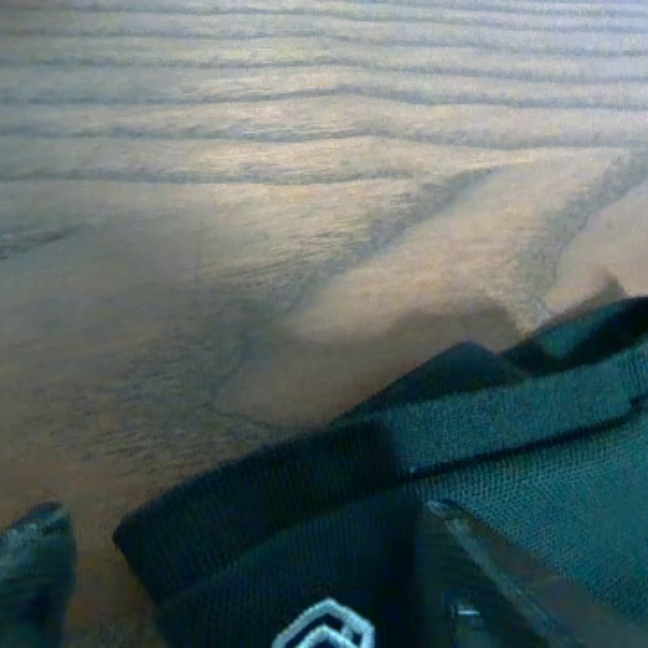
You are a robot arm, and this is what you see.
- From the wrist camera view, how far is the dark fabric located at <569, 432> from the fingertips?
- About 0.069 meters straight-line.
